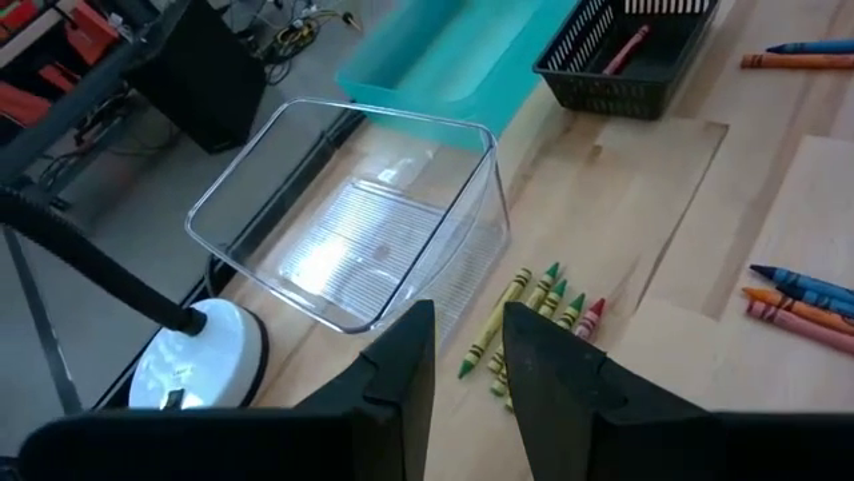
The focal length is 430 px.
If this photo were flipped vertically, which side of the longer blue crayon seen at x=781, y=275 would the red crayon seen at x=618, y=62 appear on, right or left?

Left

Ranked by vertical place in the image, with rank 1 nearest the top edge, which of the red crayon seen at x=618, y=62 or the orange crayon seen at x=825, y=318 has the lower-numbered rank?

The red crayon

To centre the red crayon seen at x=618, y=62 in the next shot, should the wrist yaw left or right?

Right

Panning which way, left or right, would be a mistake if you want the longer blue crayon seen at x=781, y=275 centred in the shot?

Left

